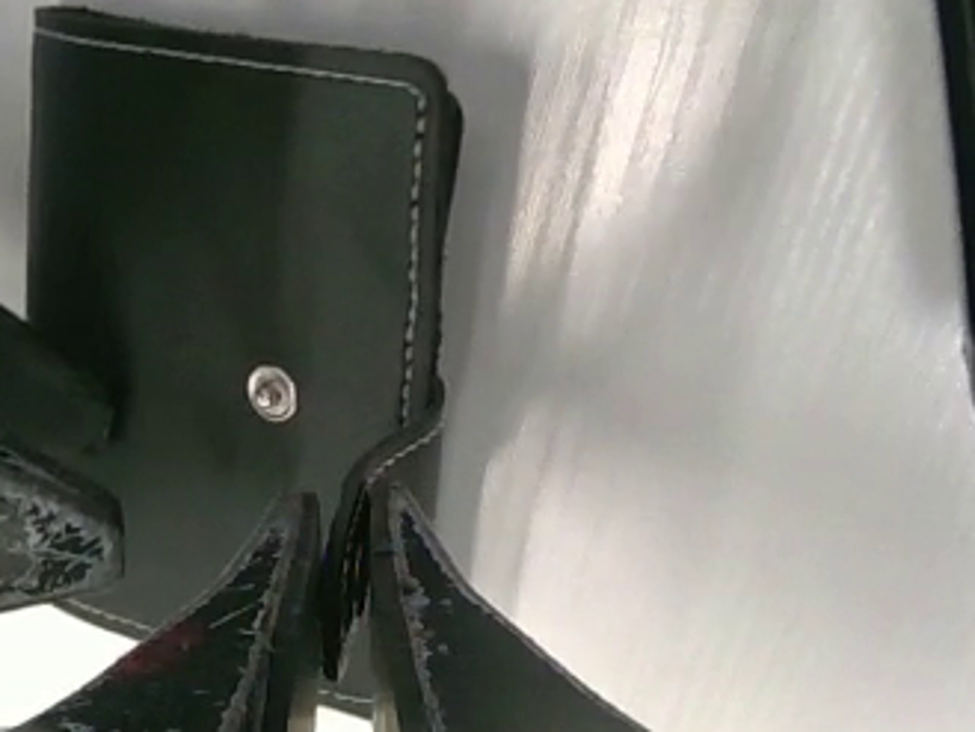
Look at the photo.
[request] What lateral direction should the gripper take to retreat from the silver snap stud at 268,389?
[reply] right
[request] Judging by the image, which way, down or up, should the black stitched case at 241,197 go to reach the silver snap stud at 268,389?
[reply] down
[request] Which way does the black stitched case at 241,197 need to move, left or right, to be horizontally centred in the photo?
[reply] right
